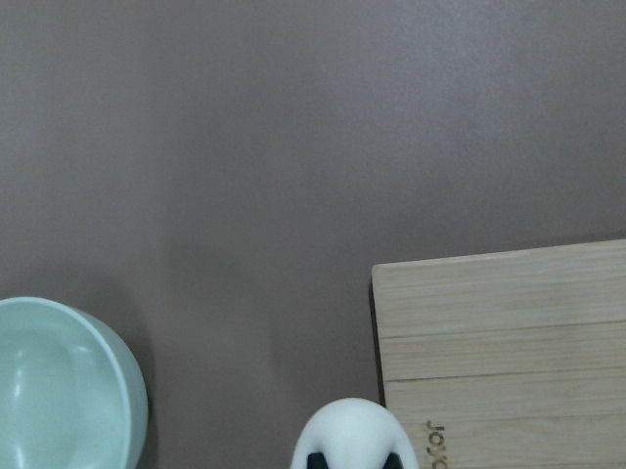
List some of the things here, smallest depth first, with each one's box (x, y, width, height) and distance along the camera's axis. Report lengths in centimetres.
1. wooden cutting board: [373, 240, 253, 229], 24.5 cm
2. light green bowl: [0, 297, 148, 172], 29.6 cm

